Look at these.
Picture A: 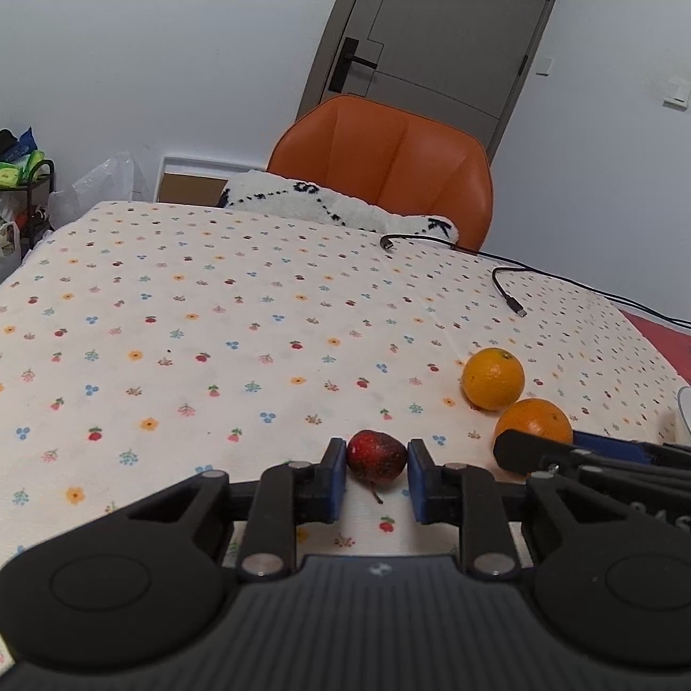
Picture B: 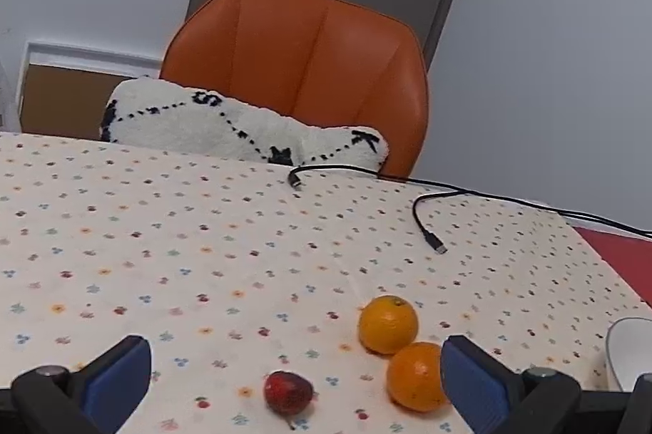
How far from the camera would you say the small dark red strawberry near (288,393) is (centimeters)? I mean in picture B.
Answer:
26.2 centimeters
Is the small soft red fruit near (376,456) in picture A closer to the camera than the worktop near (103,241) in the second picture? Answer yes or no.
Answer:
yes
